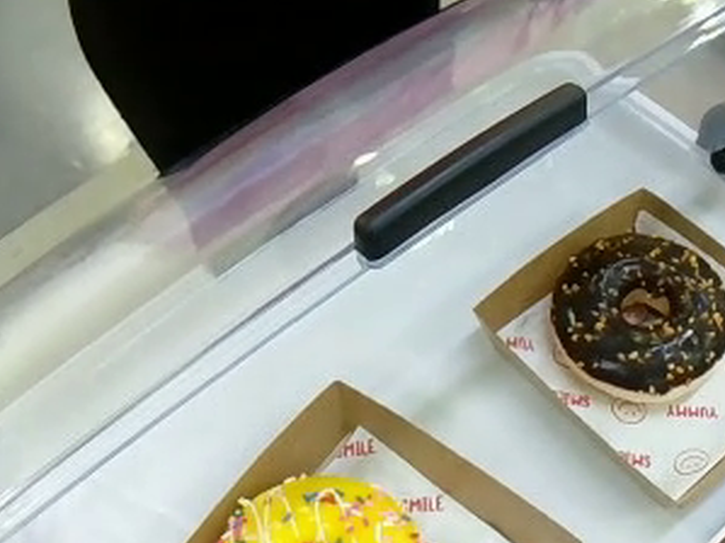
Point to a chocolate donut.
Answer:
[641,311]

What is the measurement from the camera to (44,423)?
26.3 cm

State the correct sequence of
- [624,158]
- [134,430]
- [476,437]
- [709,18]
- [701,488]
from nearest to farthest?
[134,430] < [709,18] < [701,488] < [476,437] < [624,158]

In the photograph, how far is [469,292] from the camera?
1.545 ft

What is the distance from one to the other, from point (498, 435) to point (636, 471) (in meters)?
0.071

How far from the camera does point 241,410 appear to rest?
44.4 cm

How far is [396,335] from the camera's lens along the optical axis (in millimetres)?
460

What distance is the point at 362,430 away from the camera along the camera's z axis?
42.1cm

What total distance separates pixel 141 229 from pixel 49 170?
1752mm

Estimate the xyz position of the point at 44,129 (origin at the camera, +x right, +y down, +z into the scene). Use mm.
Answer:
(-764, -354, 2008)

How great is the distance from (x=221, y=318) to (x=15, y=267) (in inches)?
63.25

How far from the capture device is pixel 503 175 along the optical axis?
0.898 feet

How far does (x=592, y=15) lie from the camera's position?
0.326m

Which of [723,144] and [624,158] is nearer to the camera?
[723,144]

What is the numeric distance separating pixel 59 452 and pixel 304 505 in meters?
0.147

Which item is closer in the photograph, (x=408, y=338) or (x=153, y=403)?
(x=153, y=403)

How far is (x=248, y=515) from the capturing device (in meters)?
0.376

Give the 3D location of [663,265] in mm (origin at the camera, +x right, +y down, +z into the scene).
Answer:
(154, -5, 435)
